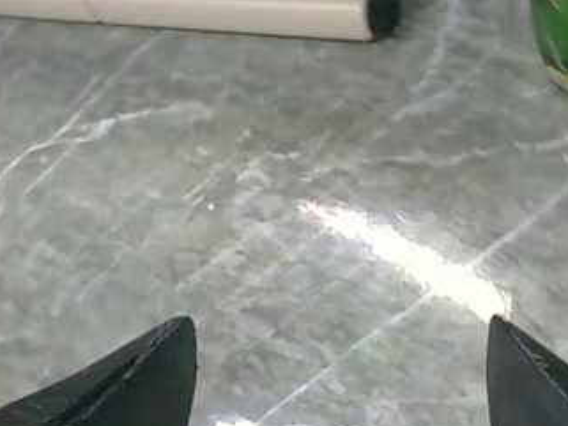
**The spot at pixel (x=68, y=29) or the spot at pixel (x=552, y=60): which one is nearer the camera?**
The spot at pixel (x=552, y=60).

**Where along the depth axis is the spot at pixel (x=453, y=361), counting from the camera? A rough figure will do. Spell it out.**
Thirty-eight centimetres.

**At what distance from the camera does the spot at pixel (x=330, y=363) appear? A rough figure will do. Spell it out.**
Forty-one centimetres.

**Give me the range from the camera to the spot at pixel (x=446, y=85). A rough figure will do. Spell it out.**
Forty-three centimetres.

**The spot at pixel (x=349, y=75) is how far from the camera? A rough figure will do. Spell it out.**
Forty-six centimetres.

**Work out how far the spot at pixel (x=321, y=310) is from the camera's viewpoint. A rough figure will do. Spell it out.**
Forty-two centimetres.

